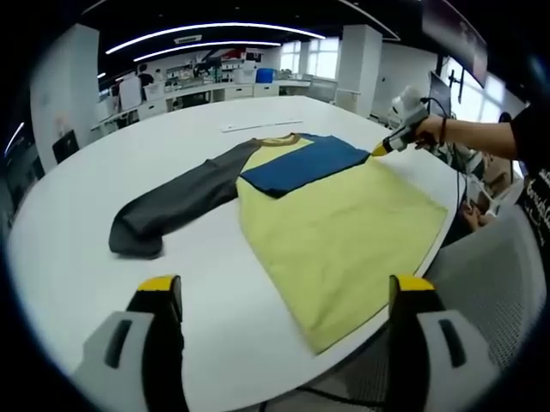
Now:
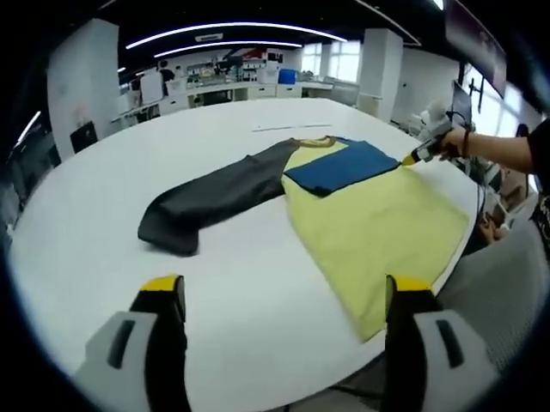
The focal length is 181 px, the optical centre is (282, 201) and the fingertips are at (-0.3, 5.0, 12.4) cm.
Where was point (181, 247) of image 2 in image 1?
[146, 253]
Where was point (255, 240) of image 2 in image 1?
[209, 246]
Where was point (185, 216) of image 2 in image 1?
[145, 225]
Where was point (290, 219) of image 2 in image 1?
[240, 223]
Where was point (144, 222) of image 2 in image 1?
[113, 232]
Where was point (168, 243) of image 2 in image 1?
[134, 250]
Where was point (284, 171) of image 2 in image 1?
[240, 173]
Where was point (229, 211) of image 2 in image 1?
[185, 218]
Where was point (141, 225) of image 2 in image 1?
[111, 234]
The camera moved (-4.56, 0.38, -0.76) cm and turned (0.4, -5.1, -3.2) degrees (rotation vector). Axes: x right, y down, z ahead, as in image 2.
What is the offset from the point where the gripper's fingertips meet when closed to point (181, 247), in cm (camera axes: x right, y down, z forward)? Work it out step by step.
Same point in image 1: (146, 253)
Lens distortion: too large to triangulate
Depth by eye ≈ 19.9 cm
Right of the camera ≈ -12.9 cm
Down from the camera ≈ 5.9 cm
Offset = (right, down, depth) − fingertips = (-12.9, 5.9, 19.9) − (-0.3, 5.0, 12.4) = (-12.6, 0.9, 7.5) cm
Between the fingers? no
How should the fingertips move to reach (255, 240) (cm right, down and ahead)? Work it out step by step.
Same point in image 1: (209, 246)
Lens distortion: too large to triangulate
Depth by eye ≈ 22.1 cm
Right of the camera ≈ -3.4 cm
Down from the camera ≈ 4.9 cm
Offset = (right, down, depth) − fingertips = (-3.4, 4.9, 22.1) − (-0.3, 5.0, 12.4) = (-3.1, -0.1, 9.7) cm
Between the fingers? no
